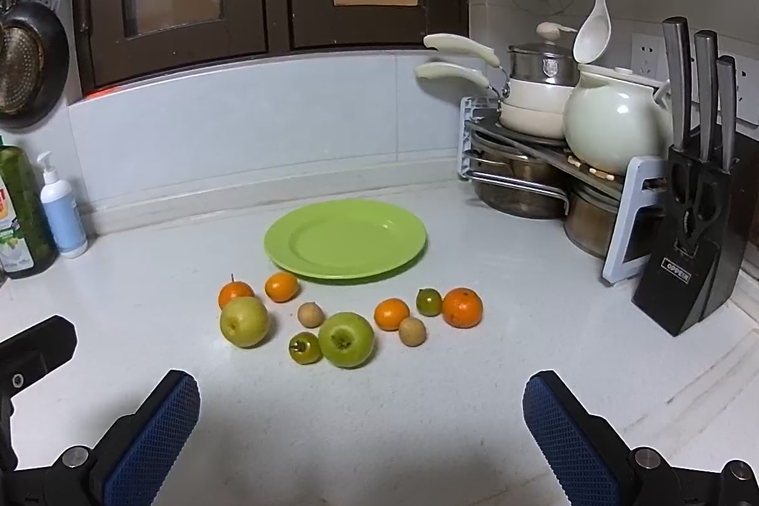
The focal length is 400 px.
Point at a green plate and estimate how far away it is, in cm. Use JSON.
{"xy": [343, 238], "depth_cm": 55.4}
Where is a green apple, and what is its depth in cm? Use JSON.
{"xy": [347, 336], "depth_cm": 33.3}
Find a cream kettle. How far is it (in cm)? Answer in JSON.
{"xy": [617, 110], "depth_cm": 36.4}
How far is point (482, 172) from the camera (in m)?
0.62
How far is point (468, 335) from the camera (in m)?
0.38
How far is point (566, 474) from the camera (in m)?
0.08
